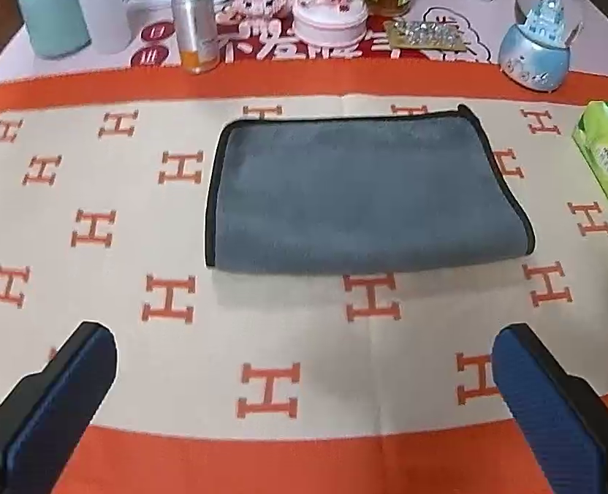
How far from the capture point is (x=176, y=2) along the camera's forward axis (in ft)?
1.505

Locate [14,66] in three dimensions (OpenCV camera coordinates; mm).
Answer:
(-465, -276, 566)

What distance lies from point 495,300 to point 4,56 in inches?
31.35

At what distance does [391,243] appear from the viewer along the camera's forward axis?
385 millimetres

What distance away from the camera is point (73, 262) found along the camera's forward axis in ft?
1.293

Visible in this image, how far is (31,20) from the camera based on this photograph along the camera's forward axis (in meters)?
0.507

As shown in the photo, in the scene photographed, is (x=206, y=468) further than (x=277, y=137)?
No

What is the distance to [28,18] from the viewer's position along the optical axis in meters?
0.505

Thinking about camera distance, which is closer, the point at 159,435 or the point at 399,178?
the point at 159,435

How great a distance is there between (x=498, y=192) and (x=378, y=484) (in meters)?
0.292

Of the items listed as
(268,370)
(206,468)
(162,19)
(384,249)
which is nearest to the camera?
(206,468)

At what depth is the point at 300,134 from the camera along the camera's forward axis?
467 mm

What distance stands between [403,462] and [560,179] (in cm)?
35.3

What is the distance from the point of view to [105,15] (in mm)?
522

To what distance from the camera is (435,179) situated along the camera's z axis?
0.434 meters

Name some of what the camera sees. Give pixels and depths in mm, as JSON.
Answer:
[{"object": "grey towel", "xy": [361, 194], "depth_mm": 423}]

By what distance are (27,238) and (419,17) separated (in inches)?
24.64

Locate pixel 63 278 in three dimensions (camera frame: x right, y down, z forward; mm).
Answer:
(-228, 35, 385)
